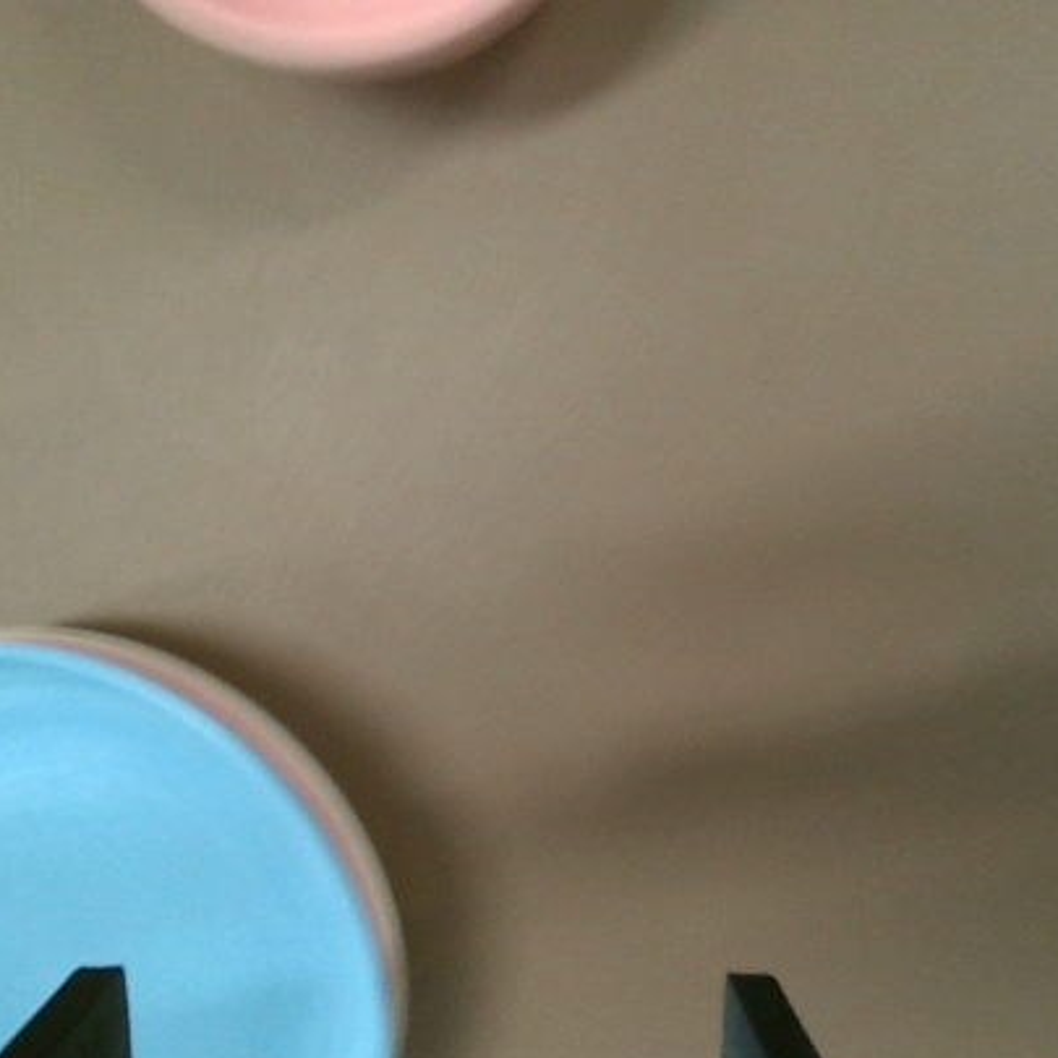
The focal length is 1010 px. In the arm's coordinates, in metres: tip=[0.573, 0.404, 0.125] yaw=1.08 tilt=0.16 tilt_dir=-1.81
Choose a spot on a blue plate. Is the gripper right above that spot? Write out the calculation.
Blue plate: pixel (53, 931)
Going straight down, the gripper lands at: (530, 774)
Error right in the image ≈ -0.144 m
Error up in the image ≈ -0.052 m
Image right, in the arm's axes = (cos(yaw), sin(yaw)) = (cos(1.08), sin(1.08)) = (0.471, 0.882)
Image up, in the arm's axes = (-sin(yaw), cos(yaw)) = (-0.882, 0.471)
Move = error right * image right + error up * image up = -0.144 * (0.471, 0.882) + (-0.052) * (-0.882, 0.471) = (-0.022, -0.151) m
Goal = tip + move = (0.573, 0.404) + (-0.022, -0.151) = (0.551, 0.253) m
Distance to move = sqrt((-0.022)^2 + (-0.151)^2) = 0.153 m
Lined up (within 0.02 m)? 0.153 >= 0.02, so no
